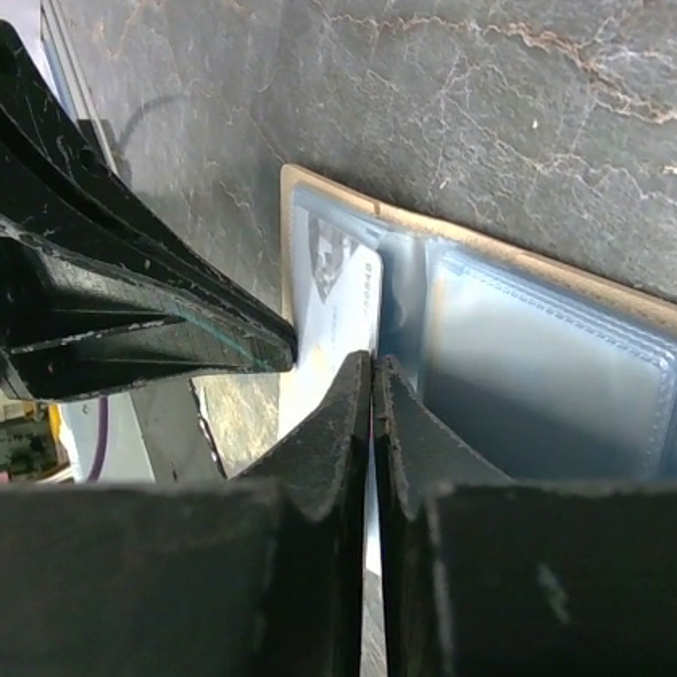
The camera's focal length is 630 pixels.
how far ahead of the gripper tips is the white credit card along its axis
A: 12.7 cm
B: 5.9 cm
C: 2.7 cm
C
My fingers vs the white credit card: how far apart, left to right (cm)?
Left: 0.9 cm.
